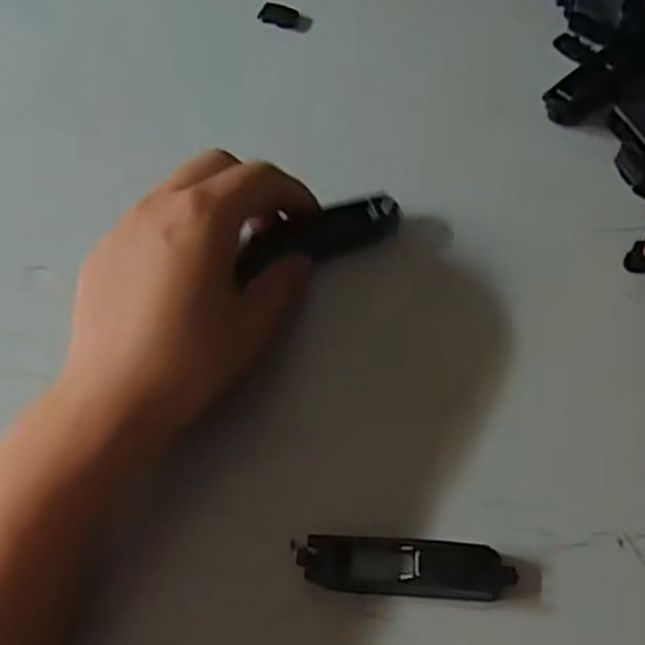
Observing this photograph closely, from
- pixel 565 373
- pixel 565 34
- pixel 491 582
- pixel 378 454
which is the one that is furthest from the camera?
pixel 565 34

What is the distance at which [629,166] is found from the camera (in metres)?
0.356

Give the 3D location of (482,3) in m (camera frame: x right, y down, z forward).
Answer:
(0.089, -0.178, 0.416)

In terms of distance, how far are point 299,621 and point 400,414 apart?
0.087m

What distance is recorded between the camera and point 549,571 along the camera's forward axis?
274 mm

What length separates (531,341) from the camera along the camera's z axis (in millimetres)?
343

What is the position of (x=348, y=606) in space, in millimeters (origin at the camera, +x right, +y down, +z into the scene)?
(9, 102, 270)

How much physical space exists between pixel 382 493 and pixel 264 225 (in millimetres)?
125

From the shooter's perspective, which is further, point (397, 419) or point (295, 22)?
point (295, 22)

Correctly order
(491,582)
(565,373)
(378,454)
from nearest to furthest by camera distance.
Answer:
(491,582), (378,454), (565,373)

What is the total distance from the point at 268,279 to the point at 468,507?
0.117m

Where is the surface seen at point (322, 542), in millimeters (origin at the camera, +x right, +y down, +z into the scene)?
(0, 78, 266)

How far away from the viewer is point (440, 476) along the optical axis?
291 mm

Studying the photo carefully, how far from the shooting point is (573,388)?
334 millimetres

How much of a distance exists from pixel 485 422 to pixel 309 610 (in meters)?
0.101

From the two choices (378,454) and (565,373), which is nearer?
(378,454)

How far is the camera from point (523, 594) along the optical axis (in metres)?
0.270

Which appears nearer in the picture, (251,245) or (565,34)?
(251,245)

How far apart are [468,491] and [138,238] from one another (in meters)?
0.155

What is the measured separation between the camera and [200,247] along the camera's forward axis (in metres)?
0.261

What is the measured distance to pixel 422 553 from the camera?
0.264 m

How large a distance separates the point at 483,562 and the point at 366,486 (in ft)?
0.164

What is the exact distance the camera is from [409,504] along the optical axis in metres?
0.284
